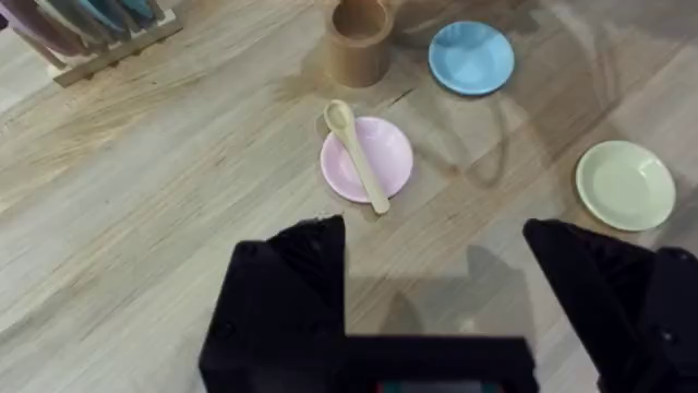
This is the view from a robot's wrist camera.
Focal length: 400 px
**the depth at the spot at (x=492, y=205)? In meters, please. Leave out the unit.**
0.337

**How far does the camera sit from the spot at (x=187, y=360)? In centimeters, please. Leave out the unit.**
30.4

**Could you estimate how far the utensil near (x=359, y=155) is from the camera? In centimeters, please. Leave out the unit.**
33.4

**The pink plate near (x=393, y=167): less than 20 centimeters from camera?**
no

